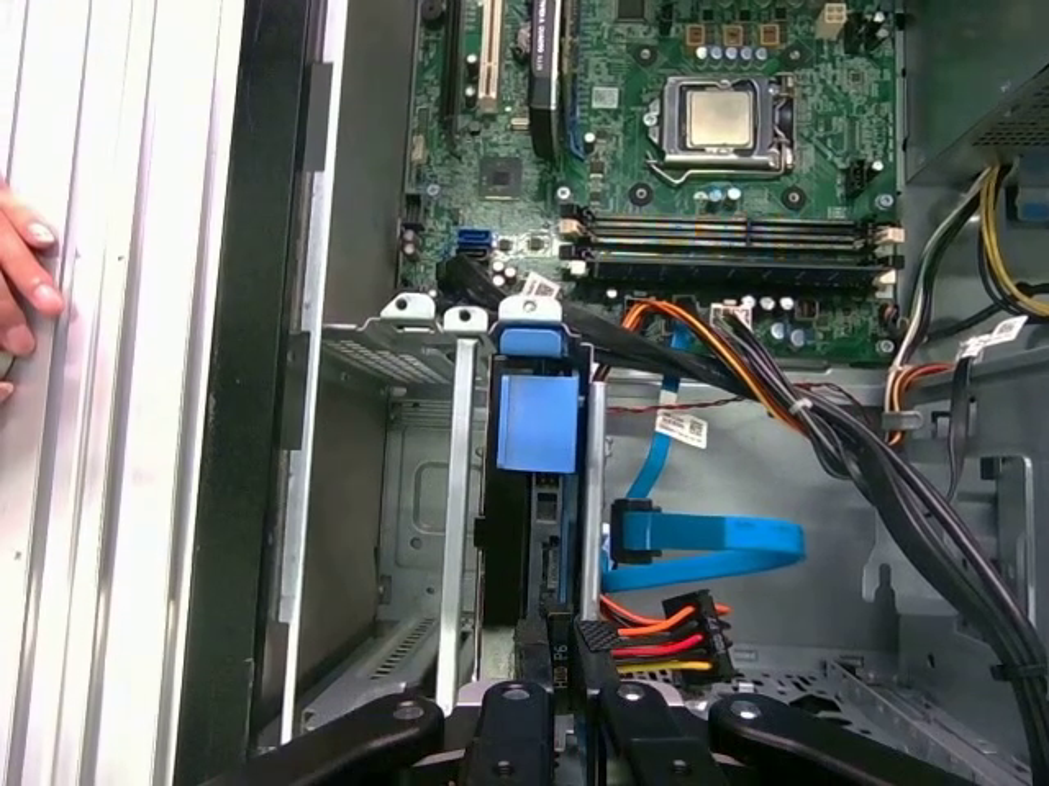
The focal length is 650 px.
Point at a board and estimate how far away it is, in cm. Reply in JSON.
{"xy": [620, 61], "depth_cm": 33.5}
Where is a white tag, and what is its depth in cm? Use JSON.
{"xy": [682, 426], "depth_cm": 27.4}
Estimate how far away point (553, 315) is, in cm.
18.0
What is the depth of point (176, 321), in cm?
35.8
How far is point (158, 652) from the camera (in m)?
0.341
